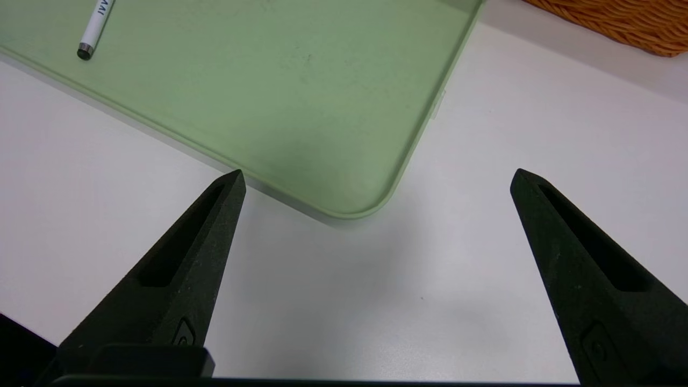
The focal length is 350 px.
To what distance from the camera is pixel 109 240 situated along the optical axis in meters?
0.229

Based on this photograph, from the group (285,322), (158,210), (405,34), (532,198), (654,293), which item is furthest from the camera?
(405,34)

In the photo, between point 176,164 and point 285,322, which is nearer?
point 285,322

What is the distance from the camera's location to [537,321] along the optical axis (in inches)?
8.78

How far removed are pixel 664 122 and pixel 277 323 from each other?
1.108 feet

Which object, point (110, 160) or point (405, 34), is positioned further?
point (405, 34)

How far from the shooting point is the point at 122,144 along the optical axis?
252mm

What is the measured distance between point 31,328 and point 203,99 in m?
0.182

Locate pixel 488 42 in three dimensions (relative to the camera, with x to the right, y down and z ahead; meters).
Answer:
(0.123, -0.133, 0.300)

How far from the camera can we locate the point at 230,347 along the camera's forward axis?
21.0cm

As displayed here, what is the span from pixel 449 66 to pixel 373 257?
17.1 centimetres

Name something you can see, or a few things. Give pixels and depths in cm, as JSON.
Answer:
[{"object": "worktop", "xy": [483, 242], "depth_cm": 24.0}]

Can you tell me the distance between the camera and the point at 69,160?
24.6cm

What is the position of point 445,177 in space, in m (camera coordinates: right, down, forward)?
(0.072, -0.014, 0.255)

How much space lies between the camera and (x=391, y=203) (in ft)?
0.808

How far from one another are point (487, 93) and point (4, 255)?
0.360 m

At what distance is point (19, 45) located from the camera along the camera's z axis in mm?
273

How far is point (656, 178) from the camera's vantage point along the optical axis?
263 millimetres
